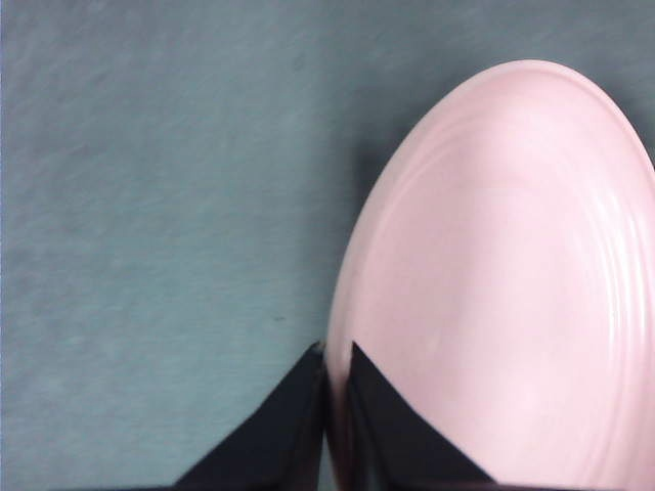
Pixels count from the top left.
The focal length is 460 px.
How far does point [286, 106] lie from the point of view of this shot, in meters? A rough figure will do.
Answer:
around 0.46 meters
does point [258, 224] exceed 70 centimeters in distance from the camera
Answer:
no
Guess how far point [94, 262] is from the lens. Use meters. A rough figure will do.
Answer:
around 0.42 meters
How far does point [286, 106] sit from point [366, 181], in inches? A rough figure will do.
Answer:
around 4 inches
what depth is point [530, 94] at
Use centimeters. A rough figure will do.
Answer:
around 18 centimeters
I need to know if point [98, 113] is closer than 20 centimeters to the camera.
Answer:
no
